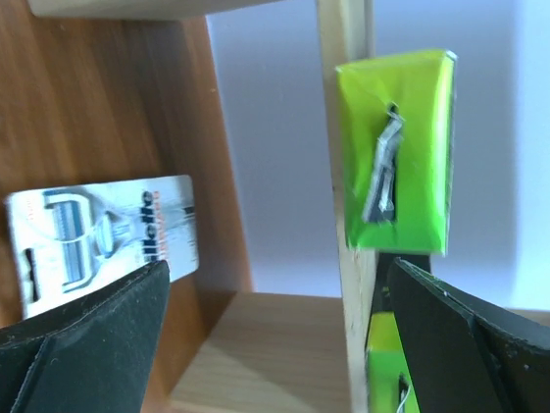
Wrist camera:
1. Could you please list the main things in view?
White printed package, bright green packages, wooden surfaces, pale wall, dark gripper fingers
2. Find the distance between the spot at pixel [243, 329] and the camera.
49.6 cm
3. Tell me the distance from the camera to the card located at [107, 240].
30.6 cm
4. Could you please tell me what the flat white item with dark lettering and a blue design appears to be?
It appears to be a piece of packaging, possibly a carded product, with dark lettering and a blue design.
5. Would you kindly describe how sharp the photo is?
The photo is rather soft and blurry, so the printed text is hard to read.
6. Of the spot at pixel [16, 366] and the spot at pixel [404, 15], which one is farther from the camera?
the spot at pixel [404, 15]
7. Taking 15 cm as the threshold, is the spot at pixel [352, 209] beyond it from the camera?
yes
